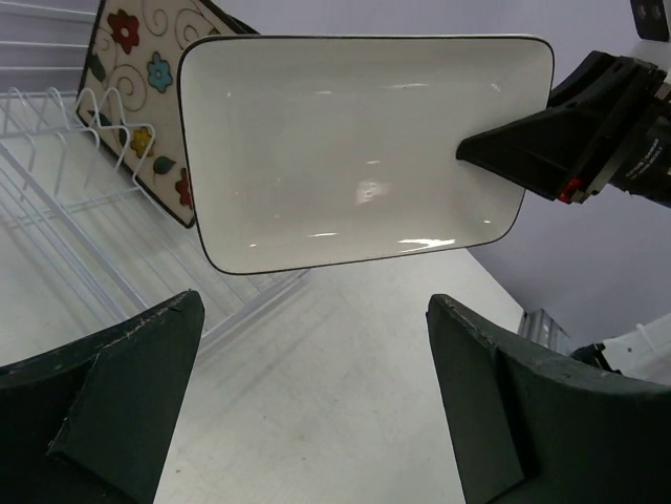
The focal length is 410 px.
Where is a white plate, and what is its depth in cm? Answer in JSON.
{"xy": [322, 141], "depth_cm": 27.8}
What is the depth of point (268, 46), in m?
0.234
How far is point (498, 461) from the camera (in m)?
0.087
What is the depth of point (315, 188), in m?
0.293
